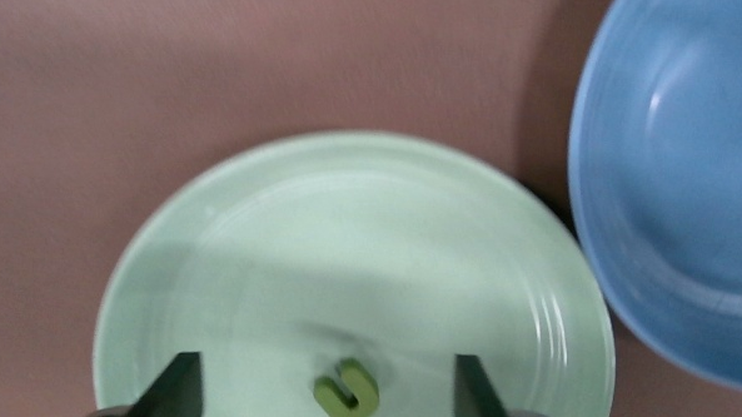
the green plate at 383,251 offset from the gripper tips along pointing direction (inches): 1.3
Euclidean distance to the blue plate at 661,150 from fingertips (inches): 6.0
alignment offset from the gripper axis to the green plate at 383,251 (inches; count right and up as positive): 0.8, 1.6
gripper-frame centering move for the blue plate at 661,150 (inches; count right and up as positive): 5.0, 3.2
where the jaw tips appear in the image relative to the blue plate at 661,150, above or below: below
